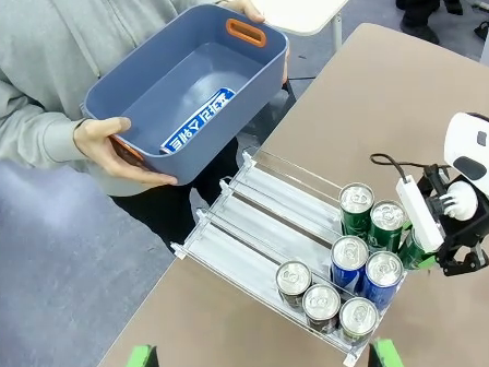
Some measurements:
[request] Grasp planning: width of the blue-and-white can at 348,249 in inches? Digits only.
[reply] 1.8
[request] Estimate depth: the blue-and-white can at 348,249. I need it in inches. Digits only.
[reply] 20.9
